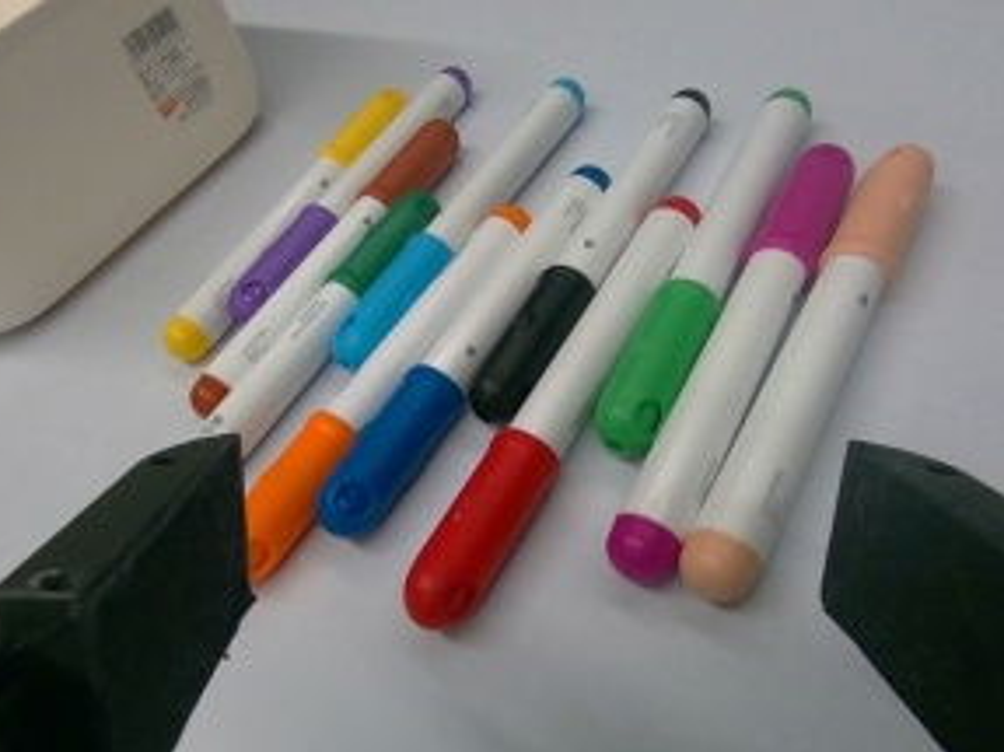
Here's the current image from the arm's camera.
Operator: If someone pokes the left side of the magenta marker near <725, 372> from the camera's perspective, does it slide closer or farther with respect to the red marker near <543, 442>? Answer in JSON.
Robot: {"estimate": "farther"}
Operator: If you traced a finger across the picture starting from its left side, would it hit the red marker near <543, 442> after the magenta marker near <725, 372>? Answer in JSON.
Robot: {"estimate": "no"}
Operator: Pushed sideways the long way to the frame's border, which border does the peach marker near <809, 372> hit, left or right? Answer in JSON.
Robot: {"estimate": "left"}
